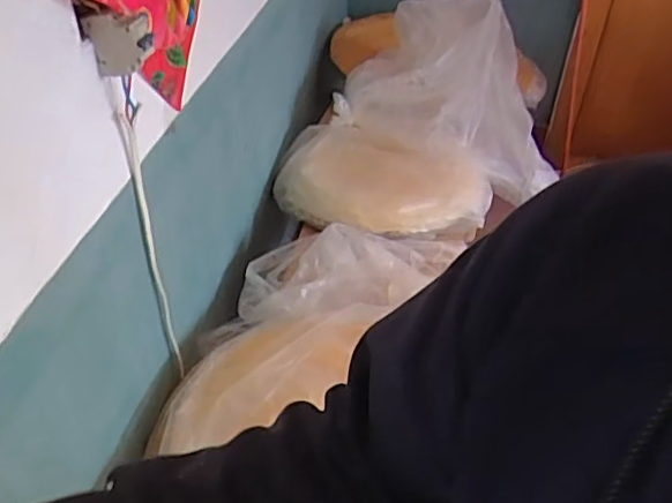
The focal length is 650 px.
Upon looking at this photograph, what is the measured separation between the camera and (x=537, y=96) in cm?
220.6

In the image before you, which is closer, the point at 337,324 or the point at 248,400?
the point at 248,400

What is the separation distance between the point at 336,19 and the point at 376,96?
72.6 centimetres

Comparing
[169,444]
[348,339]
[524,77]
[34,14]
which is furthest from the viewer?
[524,77]

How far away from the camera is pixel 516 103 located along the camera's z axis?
5.884 ft

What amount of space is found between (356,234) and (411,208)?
0.519 ft

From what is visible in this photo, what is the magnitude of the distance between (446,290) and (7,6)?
0.549 m

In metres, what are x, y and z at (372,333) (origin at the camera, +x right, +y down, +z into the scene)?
(0.025, 0.057, 0.448)

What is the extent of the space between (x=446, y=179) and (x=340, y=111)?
363 millimetres

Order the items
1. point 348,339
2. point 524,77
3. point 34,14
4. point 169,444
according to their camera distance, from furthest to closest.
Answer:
1. point 524,77
2. point 348,339
3. point 169,444
4. point 34,14

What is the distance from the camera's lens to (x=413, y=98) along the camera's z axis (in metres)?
1.709

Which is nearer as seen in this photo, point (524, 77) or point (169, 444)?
point (169, 444)

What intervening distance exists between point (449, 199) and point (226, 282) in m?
0.554

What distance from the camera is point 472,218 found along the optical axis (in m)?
1.563

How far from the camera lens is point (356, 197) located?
1.566 m

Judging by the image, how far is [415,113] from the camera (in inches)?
66.61

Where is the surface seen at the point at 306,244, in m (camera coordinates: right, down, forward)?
(-0.069, -0.017, 1.517)

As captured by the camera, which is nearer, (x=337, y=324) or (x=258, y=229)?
(x=337, y=324)

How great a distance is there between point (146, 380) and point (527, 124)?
121.5 cm

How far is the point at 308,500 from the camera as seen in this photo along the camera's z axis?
0.412 metres

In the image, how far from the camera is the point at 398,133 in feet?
5.538

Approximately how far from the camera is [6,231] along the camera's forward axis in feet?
2.391

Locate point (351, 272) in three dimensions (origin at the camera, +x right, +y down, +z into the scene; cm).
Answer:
(3.4, 4.6, 140.6)
